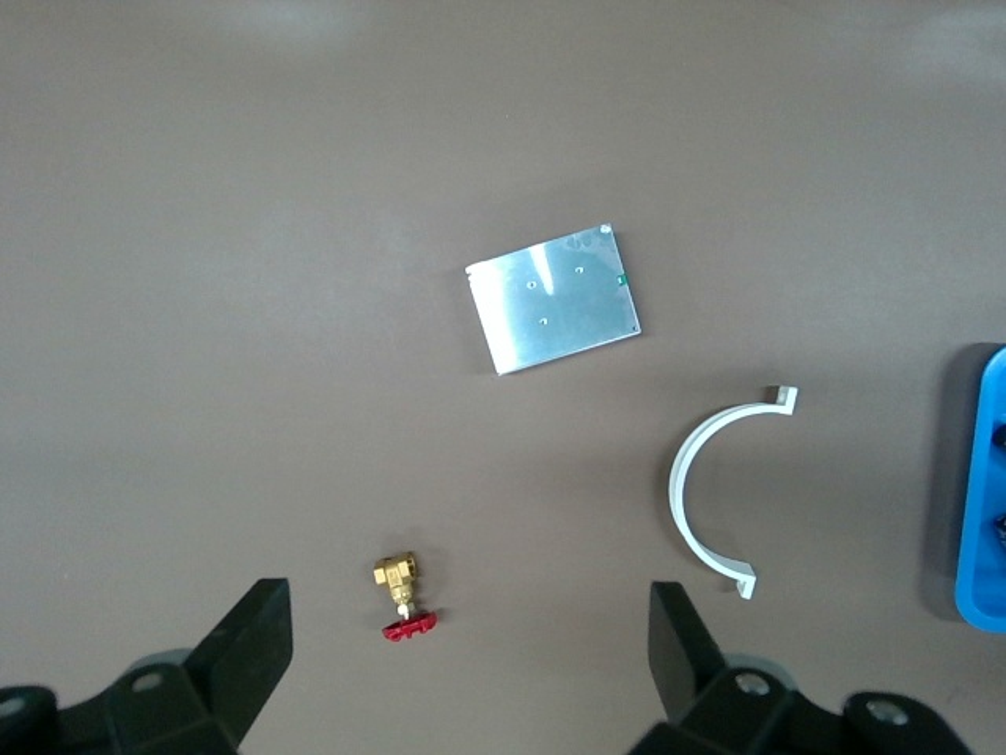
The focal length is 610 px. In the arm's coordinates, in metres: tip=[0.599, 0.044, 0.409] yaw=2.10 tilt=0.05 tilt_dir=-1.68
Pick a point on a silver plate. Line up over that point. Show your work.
Silver plate: at (554, 299)
Where the gripper would land: (516, 425)
Error right in the picture ≈ 0.035 m
Error up in the picture ≈ 0.114 m
Picture right, in the arm's axes = (cos(yaw), sin(yaw)) = (cos(2.10), sin(2.10)) = (-0.505, 0.863)
Picture up, in the arm's axes = (-sin(yaw), cos(yaw)) = (-0.863, -0.505)
Move = error right · picture right + error up · picture up = 0.035 · (-0.505, 0.863) + 0.114 · (-0.863, -0.505) = (-0.116, -0.027) m
Goal = tip + move = (0.599, 0.044) + (-0.116, -0.027) = (0.483, 0.017) m
Length of the move = √((-0.116)² + (-0.027)²) = 0.119 m
Already lined up (within 0.02 m)? 0.119 ≥ 0.02, so no
